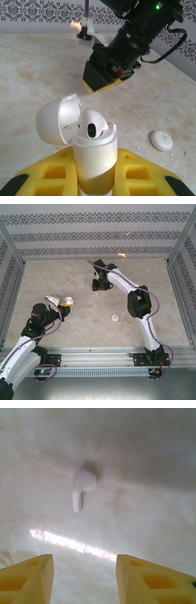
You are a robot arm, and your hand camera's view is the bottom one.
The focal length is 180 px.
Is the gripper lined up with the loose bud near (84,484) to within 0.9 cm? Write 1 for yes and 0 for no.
0
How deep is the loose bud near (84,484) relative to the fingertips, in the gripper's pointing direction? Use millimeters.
56
